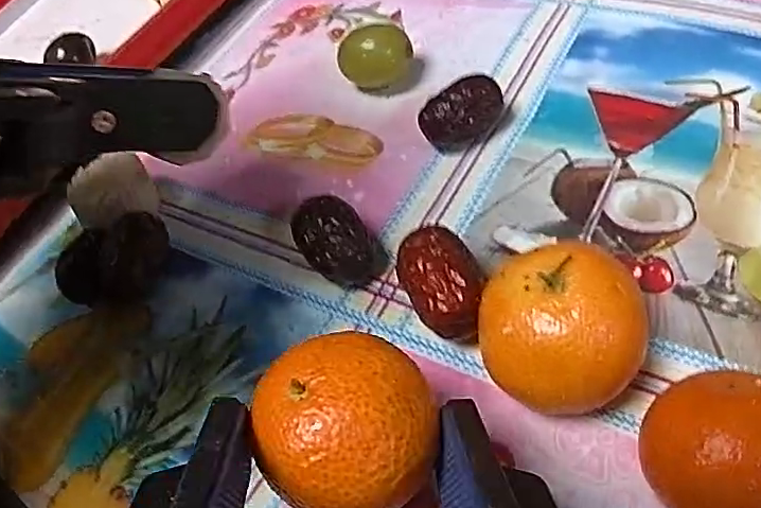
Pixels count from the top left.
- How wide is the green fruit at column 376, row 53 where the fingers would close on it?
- 2.6 cm
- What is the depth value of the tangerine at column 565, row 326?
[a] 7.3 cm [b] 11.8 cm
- [b] 11.8 cm
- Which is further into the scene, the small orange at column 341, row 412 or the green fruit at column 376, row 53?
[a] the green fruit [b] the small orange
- [a] the green fruit
